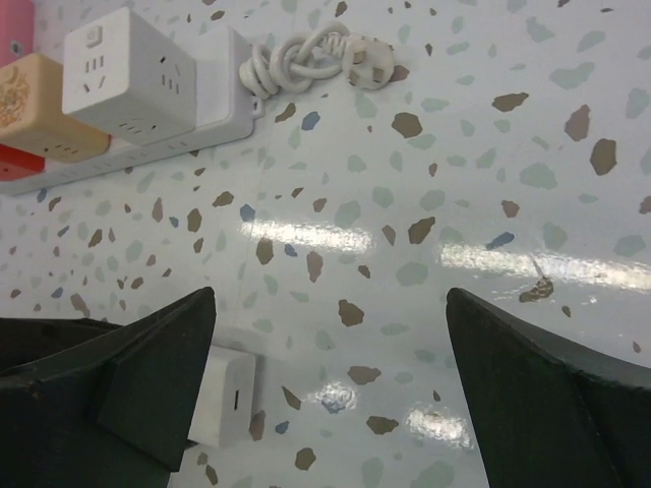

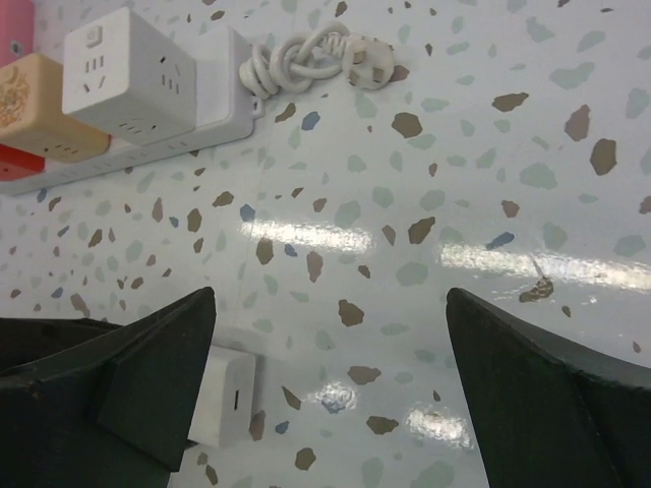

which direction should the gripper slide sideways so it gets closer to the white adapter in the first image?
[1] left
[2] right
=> 1
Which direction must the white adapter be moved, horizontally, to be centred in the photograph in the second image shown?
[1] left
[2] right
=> 2
